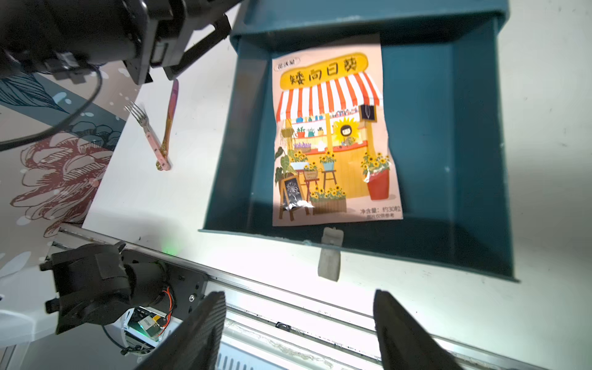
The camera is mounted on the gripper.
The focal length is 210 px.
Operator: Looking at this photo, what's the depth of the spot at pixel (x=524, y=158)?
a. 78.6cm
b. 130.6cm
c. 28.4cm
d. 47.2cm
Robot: c
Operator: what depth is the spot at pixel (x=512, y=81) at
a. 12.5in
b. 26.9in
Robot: a
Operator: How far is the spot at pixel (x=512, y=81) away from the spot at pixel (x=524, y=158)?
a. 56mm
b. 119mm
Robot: b
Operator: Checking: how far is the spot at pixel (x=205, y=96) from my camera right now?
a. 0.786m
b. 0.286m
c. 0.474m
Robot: c
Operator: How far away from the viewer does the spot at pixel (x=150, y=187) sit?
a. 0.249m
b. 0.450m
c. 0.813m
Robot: b
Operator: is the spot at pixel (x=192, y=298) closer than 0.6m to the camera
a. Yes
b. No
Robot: a
